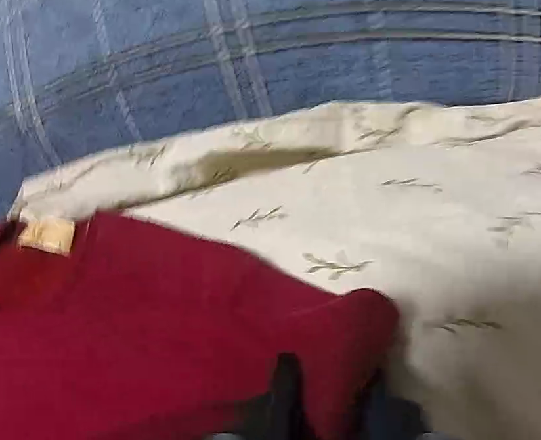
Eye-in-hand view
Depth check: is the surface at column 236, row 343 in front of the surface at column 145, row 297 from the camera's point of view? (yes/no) Yes.
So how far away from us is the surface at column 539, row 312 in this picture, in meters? 0.10
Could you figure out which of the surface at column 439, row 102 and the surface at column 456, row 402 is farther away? surface at column 439, row 102
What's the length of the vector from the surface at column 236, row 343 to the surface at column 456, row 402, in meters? 0.07
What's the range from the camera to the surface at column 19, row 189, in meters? 0.27
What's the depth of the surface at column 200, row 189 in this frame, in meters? 0.22
